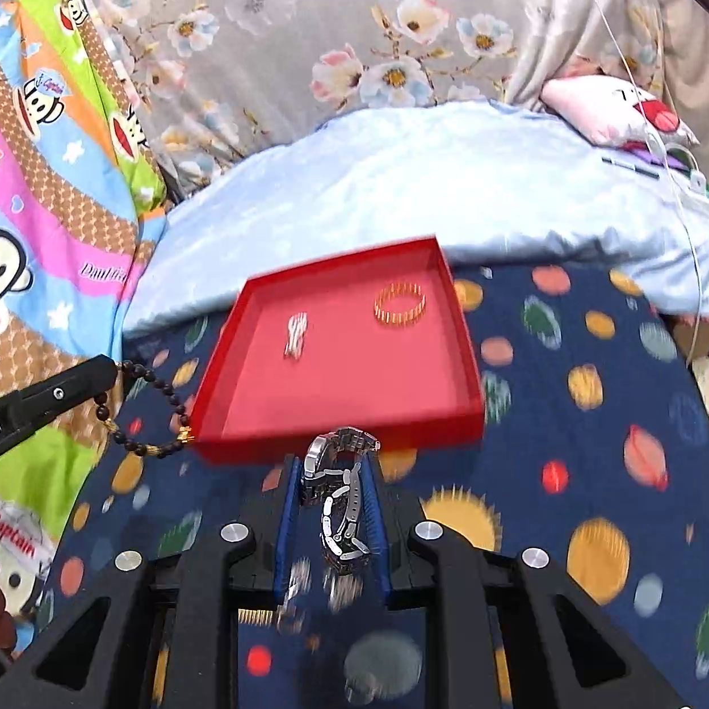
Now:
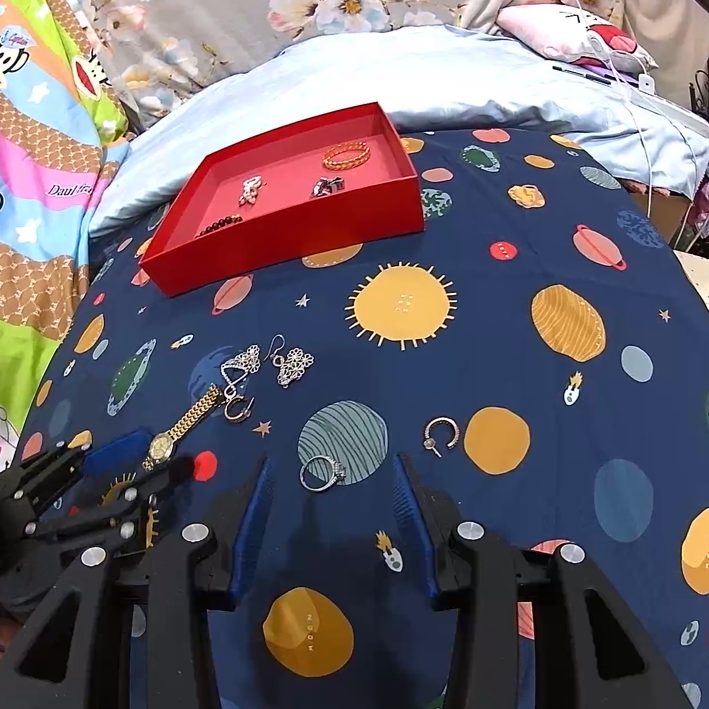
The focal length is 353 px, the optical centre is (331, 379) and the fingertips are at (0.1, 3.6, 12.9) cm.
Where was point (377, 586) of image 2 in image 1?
out of view
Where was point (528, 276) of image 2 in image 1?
[573, 505]
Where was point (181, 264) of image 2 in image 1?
[227, 448]
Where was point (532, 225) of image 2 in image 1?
[588, 431]
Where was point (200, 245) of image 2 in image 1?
[248, 439]
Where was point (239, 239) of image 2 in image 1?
[290, 441]
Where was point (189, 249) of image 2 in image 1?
[236, 439]
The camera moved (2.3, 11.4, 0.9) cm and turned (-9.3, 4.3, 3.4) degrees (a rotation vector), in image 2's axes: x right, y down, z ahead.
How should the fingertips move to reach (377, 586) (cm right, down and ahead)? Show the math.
In image 1: out of view, so can't triangulate
Estimated depth ~ 14.2 cm
Right of the camera ~ 2.1 cm
Down from the camera ~ 9.6 cm
From the fingertips = (right, down, depth) - fingertips = (2.1, 9.6, 14.2) - (0.1, 3.6, 12.9) = (2.0, 6.0, 1.3) cm
If I closed now, would that point be between the fingertips? no
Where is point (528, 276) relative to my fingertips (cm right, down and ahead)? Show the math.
In image 1: (573, 505)
Lens distortion: too large to triangulate
Estimated depth ~ 20.2 cm
Right of the camera ~ 13.2 cm
Down from the camera ~ -6.9 cm
From the fingertips = (right, down, depth) - fingertips = (13.2, -6.9, 20.2) - (0.1, 3.6, 12.9) = (13.1, -10.5, 7.3) cm
If I closed now, would that point be between the fingertips? no
